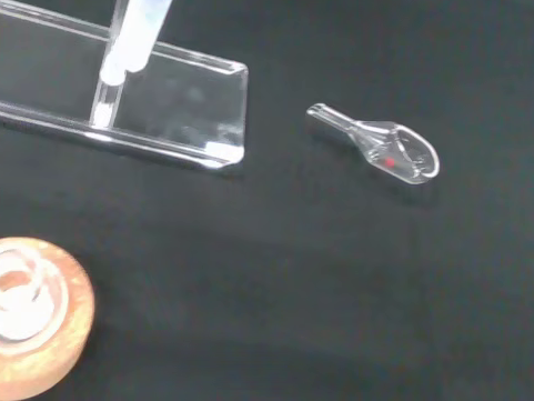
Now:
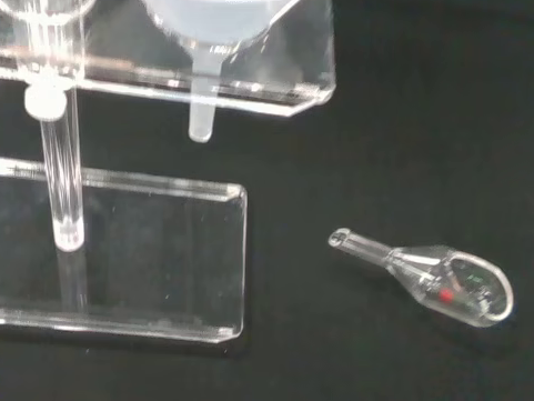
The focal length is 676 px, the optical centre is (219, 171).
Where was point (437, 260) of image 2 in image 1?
[387, 130]
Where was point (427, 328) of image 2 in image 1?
[375, 181]
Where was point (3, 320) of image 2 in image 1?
[57, 126]
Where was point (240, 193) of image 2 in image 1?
[242, 69]
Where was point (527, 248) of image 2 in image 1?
[452, 140]
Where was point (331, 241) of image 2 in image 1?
[309, 111]
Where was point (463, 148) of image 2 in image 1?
[411, 66]
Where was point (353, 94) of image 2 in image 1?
[331, 16]
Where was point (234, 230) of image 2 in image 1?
[236, 94]
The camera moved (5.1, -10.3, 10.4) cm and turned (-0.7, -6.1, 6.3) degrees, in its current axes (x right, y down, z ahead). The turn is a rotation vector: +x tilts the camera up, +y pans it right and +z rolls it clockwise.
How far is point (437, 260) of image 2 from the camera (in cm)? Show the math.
In image 1: (387, 130)
Lens distortion: small
Corrected for the turn = (387, 130) rotated by (0.7, 6.1, -6.3) degrees = (460, 97)
Disparity in y = 97 - 260 = -163 px
Pixels from centre = 97 - 171 = -74 px
Depth = (focal length * move down - pixels from centre * move ahead) / disparity = (676 * (-10.3) - (-74) * 10.4) / (-163) = (-6962.8 - (-769.6)) / (-163) = -6193.2 / (-163) = 38.0 cm
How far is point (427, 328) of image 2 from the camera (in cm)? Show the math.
In image 1: (375, 181)
Lens distortion: small
Corrected for the turn = (375, 181) rotated by (0.7, 6.1, -6.3) degrees = (453, 151)
Disparity in y = 151 - 328 = -177 px
Pixels from centre = 151 - 171 = -20 px
Depth = (focal length * move down - pixels from centre * move ahead) / disparity = (676 * (-10.3) - (-20) * 10.4) / (-177) = (-6962.8 - (-208)) / (-177) = -6754.8 / (-177) = 38.2 cm
